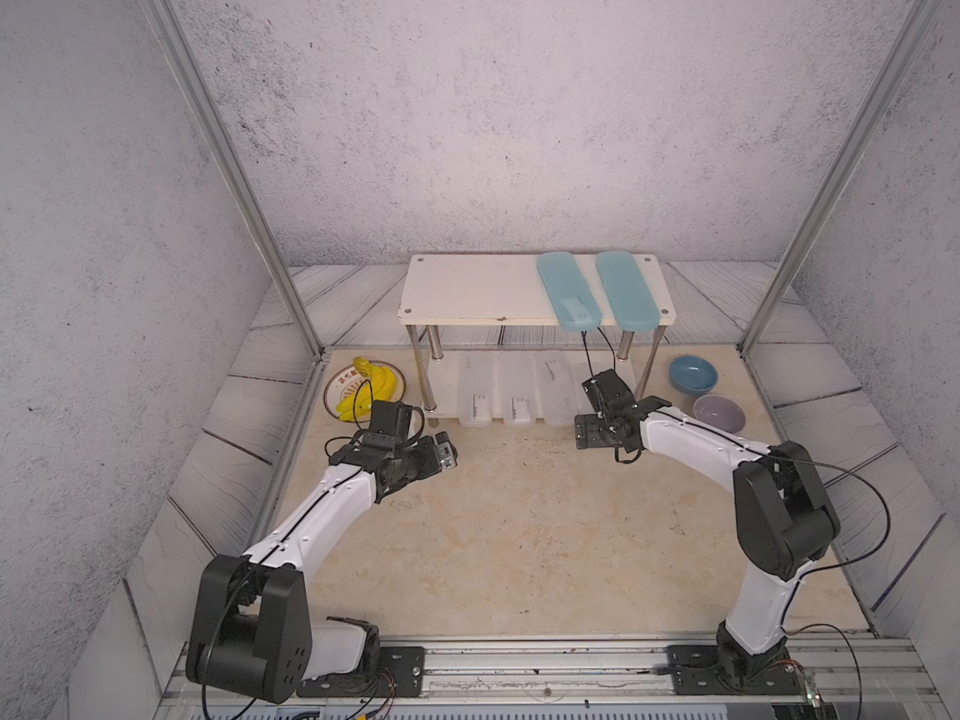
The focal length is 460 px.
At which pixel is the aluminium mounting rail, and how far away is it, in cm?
(637, 679), 74.4 cm
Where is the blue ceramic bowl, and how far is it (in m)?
(692, 374), 1.148 m
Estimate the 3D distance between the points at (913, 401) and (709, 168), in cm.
56.0
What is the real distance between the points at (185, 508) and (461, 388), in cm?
56.4
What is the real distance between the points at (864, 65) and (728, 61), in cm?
23.4
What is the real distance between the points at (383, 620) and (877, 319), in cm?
104.7
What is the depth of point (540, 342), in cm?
127.1
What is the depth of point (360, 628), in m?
0.652
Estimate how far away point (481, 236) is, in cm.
103.1
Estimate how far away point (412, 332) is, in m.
0.842
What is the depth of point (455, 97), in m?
0.821
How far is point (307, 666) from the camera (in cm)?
46.4
